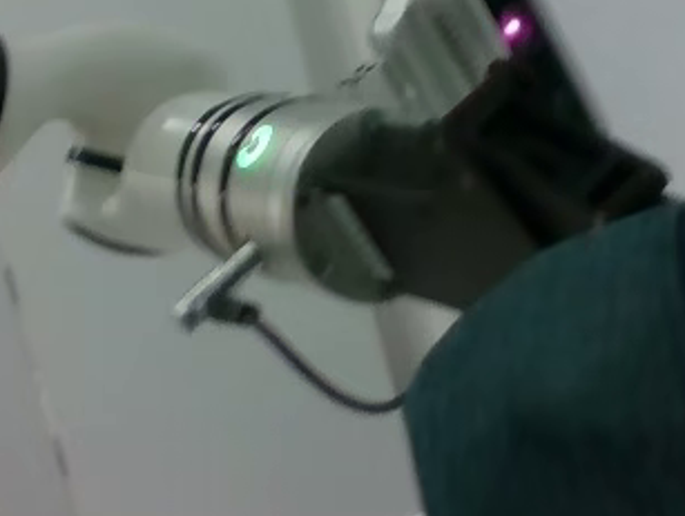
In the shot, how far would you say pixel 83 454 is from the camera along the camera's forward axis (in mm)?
1453

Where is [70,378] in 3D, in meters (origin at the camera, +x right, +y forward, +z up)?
(-0.292, 1.448, -0.129)

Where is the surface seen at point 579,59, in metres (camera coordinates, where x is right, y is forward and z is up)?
(0.172, 0.983, 0.145)

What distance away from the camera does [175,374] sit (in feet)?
4.772

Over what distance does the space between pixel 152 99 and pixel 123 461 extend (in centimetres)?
101.2

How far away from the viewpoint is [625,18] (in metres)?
0.920

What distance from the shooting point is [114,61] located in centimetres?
49.7

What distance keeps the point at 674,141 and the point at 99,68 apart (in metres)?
0.521

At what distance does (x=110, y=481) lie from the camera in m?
1.458

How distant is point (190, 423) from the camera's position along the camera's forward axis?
1.460 metres

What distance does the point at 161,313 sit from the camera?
144.8 cm

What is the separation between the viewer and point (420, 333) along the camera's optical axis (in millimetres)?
1421

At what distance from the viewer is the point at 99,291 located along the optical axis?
1.443 meters

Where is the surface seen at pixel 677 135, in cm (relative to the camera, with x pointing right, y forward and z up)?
(22.3, 90.6, 8.2)
